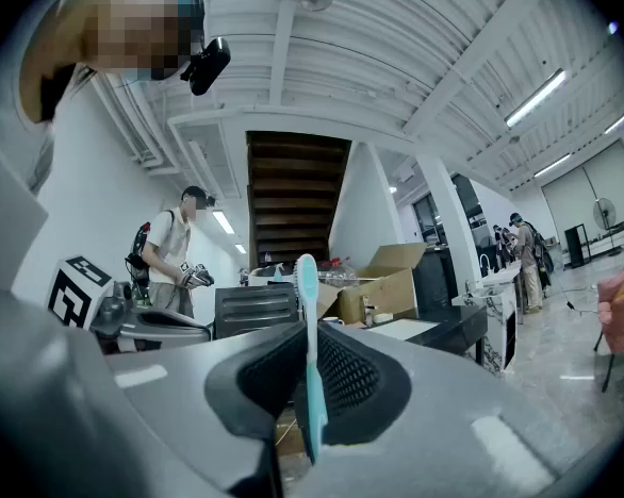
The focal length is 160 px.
> Is the toothbrush at [309, 341] out past 5.3 centimetres from the camera? (Y/N)
Y
> Is pixel [337, 272] out past 55 centimetres from the camera? (Y/N)
Y
> Is pixel [279, 291] out past 200 centimetres from the camera? (Y/N)
N
> Is pixel [396, 212] out past 60 centimetres from the camera? (Y/N)
Y
> Is pixel [246, 239] out past 800 centimetres from the camera? (Y/N)
N
